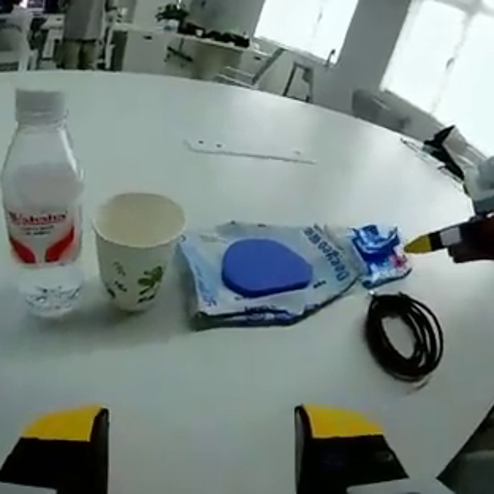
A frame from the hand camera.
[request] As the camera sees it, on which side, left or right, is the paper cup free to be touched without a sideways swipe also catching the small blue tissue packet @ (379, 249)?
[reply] left
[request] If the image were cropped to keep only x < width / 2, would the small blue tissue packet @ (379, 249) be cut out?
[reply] yes
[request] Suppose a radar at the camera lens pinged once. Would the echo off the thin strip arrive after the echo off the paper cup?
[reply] yes
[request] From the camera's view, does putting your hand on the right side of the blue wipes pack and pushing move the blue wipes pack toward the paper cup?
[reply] yes
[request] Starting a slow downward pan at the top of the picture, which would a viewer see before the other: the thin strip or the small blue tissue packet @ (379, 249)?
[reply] the thin strip
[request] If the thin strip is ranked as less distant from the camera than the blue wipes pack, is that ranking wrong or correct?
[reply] wrong
